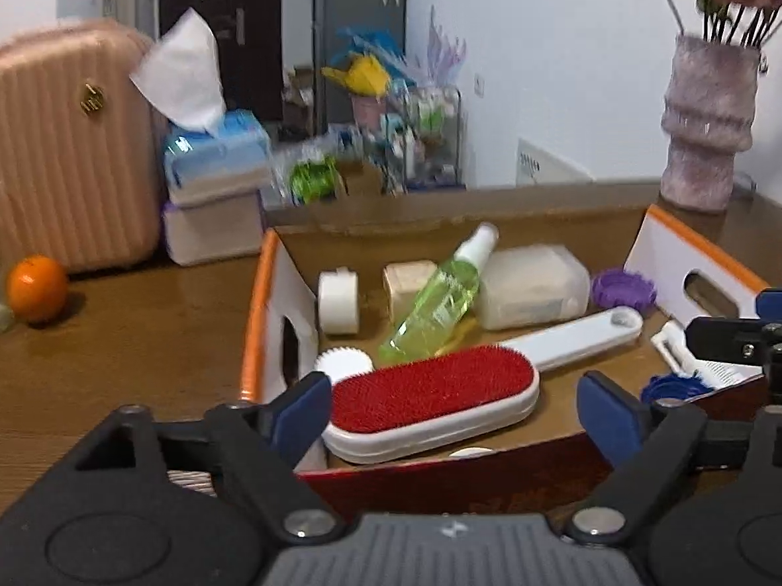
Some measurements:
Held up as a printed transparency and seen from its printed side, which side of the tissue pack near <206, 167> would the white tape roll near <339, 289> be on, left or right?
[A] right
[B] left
[A]

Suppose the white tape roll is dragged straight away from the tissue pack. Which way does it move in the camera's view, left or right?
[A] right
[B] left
[A]

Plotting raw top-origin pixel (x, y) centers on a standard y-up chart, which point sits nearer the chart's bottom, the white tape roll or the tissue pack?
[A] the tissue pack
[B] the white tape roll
[A]

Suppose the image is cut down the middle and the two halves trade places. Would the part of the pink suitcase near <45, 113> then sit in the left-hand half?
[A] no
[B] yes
[A]

